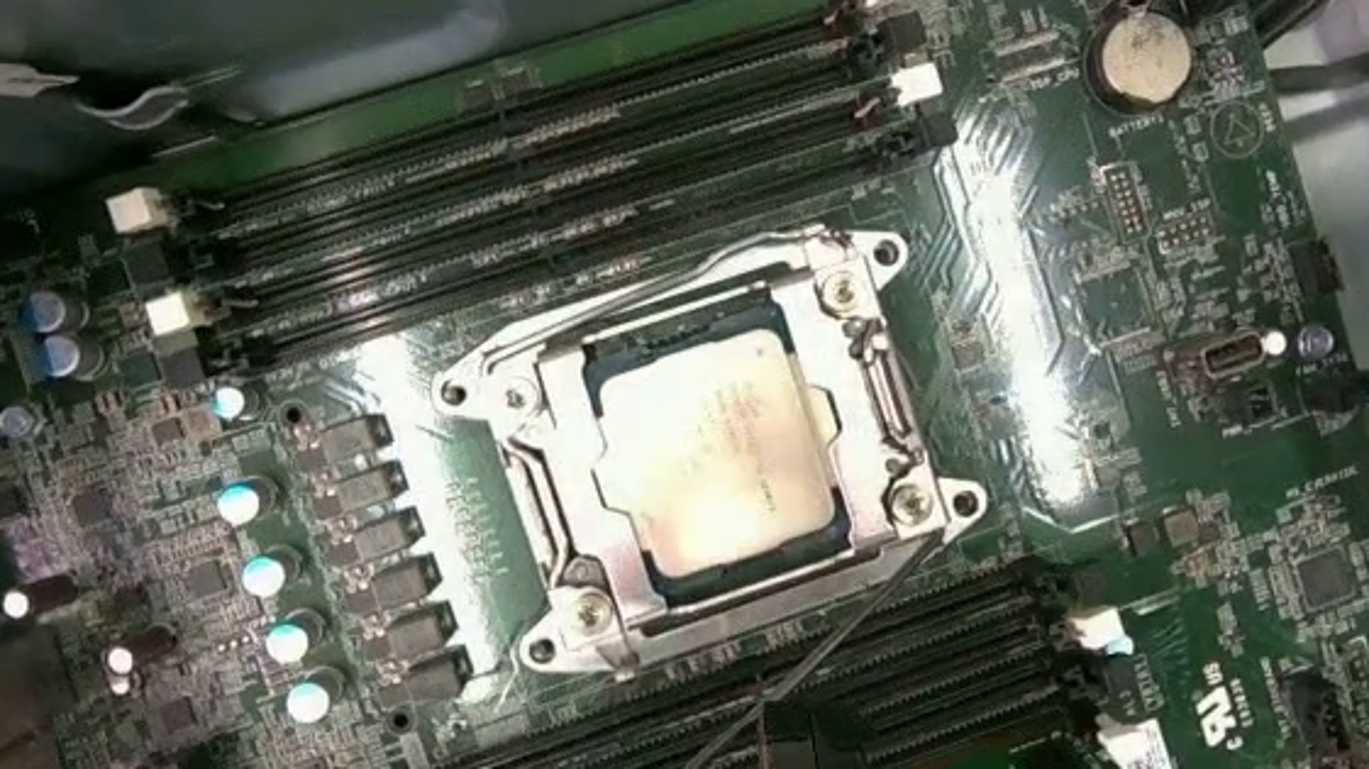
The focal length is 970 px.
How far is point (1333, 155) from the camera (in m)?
0.231
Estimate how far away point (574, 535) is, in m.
0.195
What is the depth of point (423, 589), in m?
0.191
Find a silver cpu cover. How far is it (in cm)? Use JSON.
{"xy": [721, 472], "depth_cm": 19.5}
